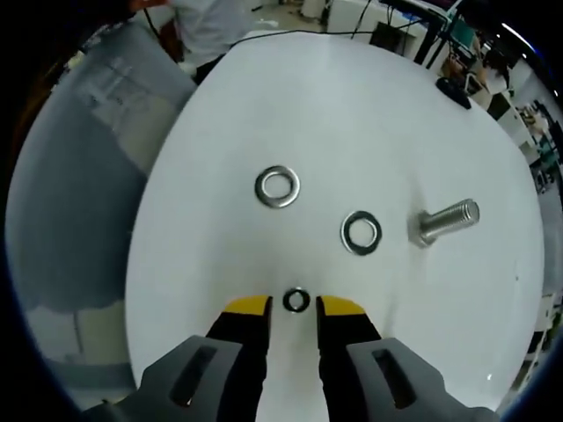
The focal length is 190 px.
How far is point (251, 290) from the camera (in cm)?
12.5
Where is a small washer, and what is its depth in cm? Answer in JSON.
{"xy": [296, 301], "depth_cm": 12.3}
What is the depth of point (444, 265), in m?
0.128
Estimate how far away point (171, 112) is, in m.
0.184
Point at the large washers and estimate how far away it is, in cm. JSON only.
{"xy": [277, 185], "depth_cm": 14.7}
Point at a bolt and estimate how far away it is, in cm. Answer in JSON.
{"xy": [444, 221], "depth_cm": 9.8}
